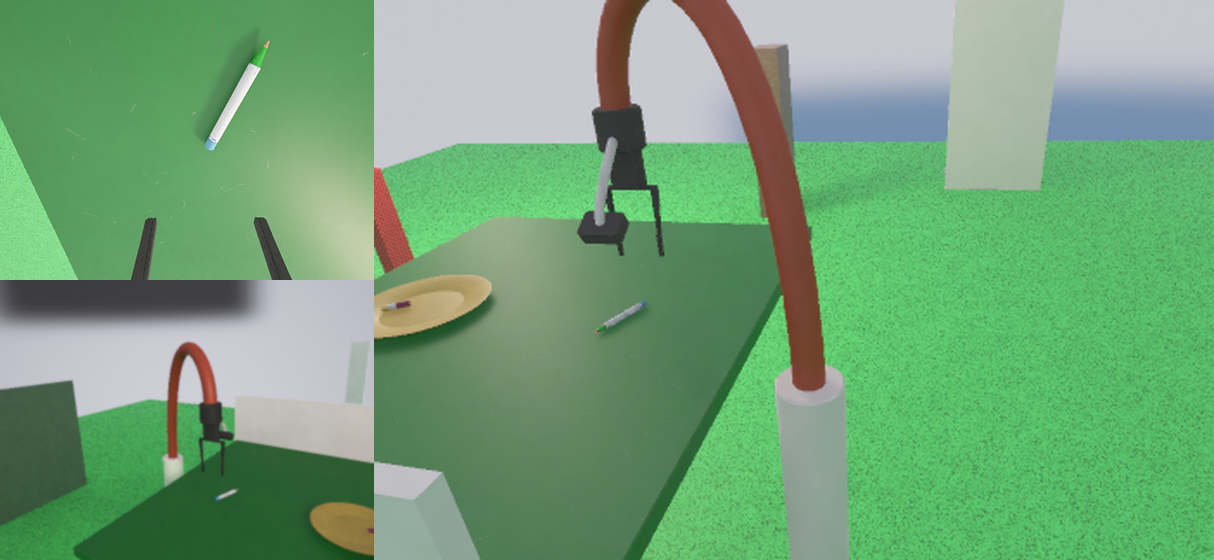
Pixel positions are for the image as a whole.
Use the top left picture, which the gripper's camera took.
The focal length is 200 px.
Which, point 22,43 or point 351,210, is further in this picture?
point 351,210

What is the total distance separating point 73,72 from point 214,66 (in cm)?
12.2

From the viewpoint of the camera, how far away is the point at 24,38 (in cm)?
15.6

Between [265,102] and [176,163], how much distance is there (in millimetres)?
112

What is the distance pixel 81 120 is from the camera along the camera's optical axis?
193mm

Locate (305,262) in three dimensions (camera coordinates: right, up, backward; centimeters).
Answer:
(19.9, -20.7, -33.0)

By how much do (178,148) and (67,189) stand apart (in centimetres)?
14.9

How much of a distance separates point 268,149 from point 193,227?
15.4cm

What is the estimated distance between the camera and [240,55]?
164mm

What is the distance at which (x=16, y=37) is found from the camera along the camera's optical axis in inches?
6.15

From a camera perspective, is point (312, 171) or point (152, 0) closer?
point (152, 0)

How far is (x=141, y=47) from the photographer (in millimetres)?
160

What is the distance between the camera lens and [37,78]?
17.2cm

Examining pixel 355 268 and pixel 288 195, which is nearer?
pixel 288 195

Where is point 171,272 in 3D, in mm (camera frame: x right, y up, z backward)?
(-26, -233, -344)

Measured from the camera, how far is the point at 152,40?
0.517 feet

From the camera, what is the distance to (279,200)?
253mm

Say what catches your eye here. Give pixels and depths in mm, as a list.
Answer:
- pen (236, 98): 173 mm
